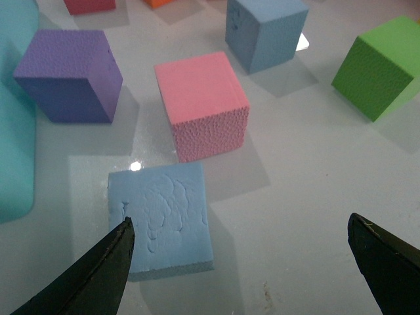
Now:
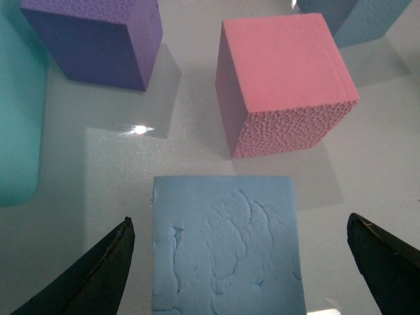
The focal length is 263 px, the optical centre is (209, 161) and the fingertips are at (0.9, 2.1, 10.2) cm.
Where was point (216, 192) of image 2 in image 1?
[150, 177]
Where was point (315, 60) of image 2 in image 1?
[218, 83]
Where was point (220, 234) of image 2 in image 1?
[153, 203]
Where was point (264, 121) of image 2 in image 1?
[186, 129]
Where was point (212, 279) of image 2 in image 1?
[148, 231]
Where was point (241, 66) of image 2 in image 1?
[167, 94]
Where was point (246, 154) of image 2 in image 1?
[189, 158]
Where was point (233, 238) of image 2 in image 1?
[161, 204]
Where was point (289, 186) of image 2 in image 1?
[199, 167]
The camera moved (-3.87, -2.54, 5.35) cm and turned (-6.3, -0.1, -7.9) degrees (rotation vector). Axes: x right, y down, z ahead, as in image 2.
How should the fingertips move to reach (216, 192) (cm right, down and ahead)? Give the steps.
In image 1: (150, 177)
Lens distortion: small
Corrected for the turn = (150, 177) rotated by (6.3, 0.1, 7.9) degrees = (151, 140)
Shift in x = 151 - 216 = -65 px
Pixels from centre = 151 - 209 = -58 px
Depth = (focal length * move right - pixels from centre * move ahead) / shift = (263 * (-3.87) - (-58) * 5.35) / (-65) = (-1017.81 - (-310.3)) / (-65) = -707.51 / (-65) = 10.9 cm
Right of the camera = (x - centre x) * depth / focal length = (216 - 209) * 10.9 / 263 = 0.3 cm
Down from the camera = (y - centre y) * depth / focal length = (192 - 161) * 10.9 / 263 = 1.3 cm
From the fingertips = (right, down, depth) - fingertips = (0.3, 1.3, 10.9) - (0.9, 2.1, 10.2) = (-0.6, -0.8, 0.7) cm
Between the fingers? maybe
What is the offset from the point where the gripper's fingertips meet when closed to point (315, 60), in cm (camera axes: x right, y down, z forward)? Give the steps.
In image 1: (218, 83)
Lens distortion: small
Corrected for the turn = (218, 83) rotated by (6.3, 0.1, 7.9) degrees = (232, 53)
Shift in x = 232 - 315 = -83 px
Pixels from centre = 232 - 209 = 23 px
Depth = (focal length * move right - pixels from centre * move ahead) / shift = (263 * (-3.87) - 23 * 5.35) / (-83) = (-1017.81 - 123.05) / (-83) = -1140.86 / (-83) = 13.7 cm
Right of the camera = (x - centre x) * depth / focal length = (315 - 209) * 13.7 / 263 = 5.5 cm
Down from the camera = (y - centre y) * depth / focal length = (60 - 161) * 13.7 / 263 = -5.3 cm
From the fingertips = (right, down, depth) - fingertips = (5.5, -5.3, 13.7) - (0.9, 2.1, 10.2) = (4.6, -7.4, 3.5) cm
Between the fingers? no
